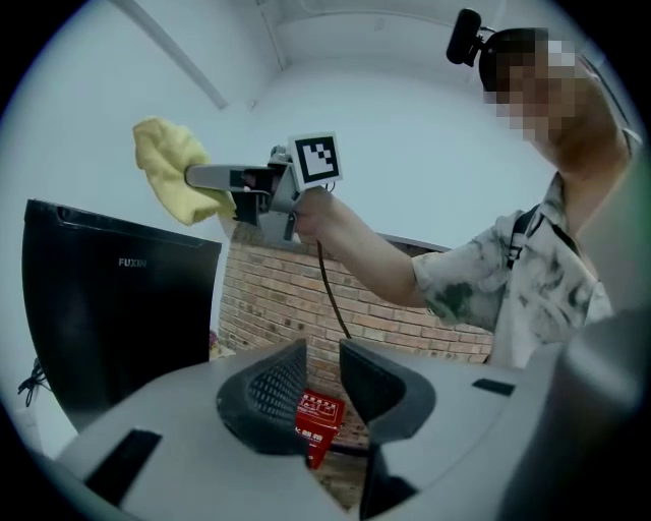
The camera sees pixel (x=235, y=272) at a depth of 891 mm.
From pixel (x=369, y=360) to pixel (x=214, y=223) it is 1029 mm.
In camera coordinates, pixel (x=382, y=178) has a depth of 619 mm.
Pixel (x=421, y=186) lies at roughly 586 mm from the camera.
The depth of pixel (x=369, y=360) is 74 mm.
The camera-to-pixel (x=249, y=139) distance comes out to 796 mm.
